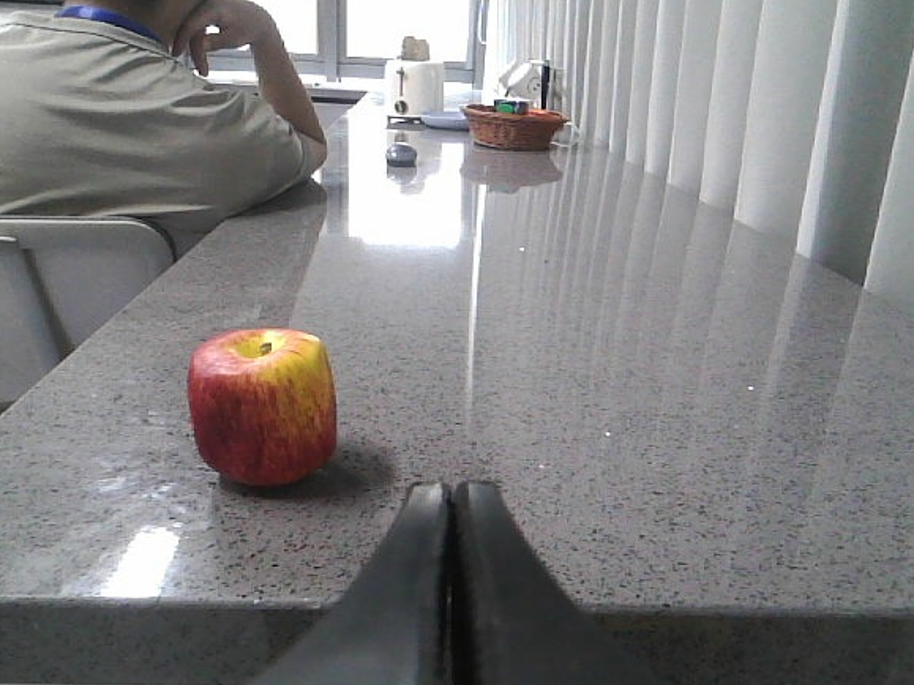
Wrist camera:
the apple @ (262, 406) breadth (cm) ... 6.5
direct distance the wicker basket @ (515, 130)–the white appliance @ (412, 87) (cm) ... 57.9
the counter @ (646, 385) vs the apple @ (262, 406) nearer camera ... apple
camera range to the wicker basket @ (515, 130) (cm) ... 173.1
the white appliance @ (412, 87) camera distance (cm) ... 219.3
